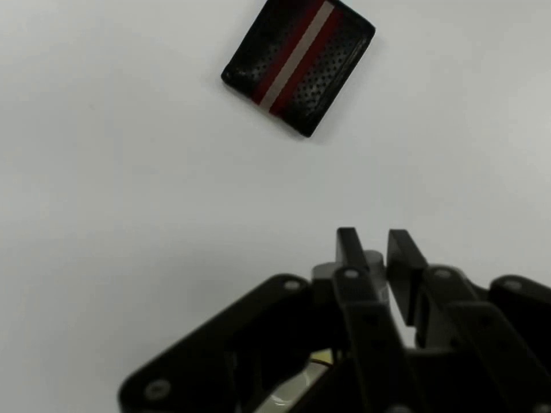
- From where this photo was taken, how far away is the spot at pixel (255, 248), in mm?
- I'd say 385 mm.
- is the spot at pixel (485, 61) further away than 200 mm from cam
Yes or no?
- yes
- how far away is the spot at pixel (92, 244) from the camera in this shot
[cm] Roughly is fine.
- 37 cm, roughly.
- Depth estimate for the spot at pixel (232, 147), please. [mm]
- 371 mm, roughly.
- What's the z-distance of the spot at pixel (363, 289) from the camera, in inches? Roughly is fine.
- Looks like 5 in.
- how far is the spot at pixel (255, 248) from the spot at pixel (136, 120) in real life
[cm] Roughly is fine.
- My estimate is 15 cm.
